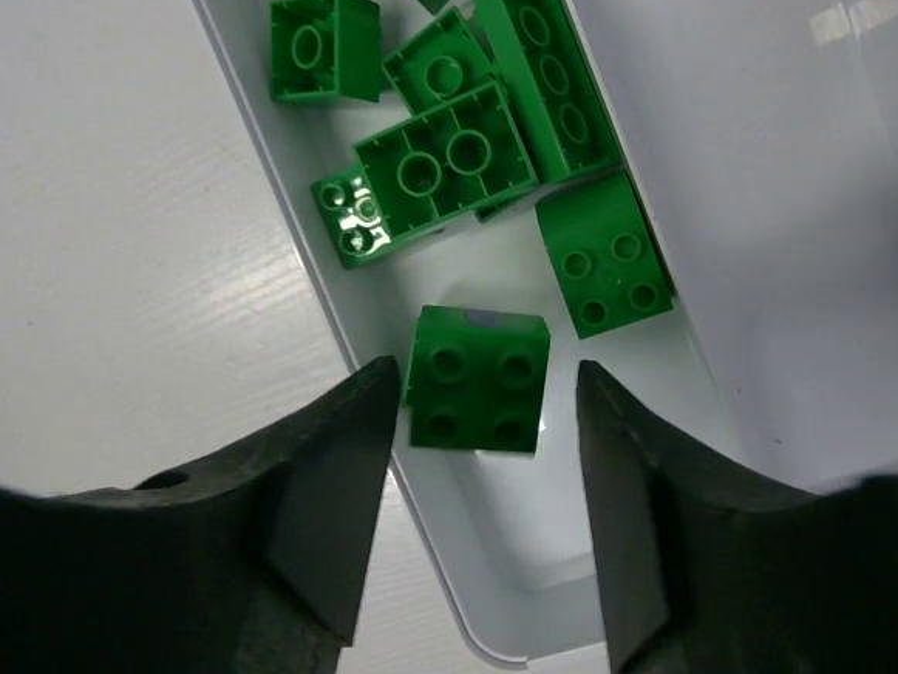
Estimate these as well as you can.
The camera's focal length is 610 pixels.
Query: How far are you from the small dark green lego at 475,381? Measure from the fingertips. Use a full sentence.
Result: Right now, the small dark green lego at 475,381 is 0.5 cm from the gripper tips.
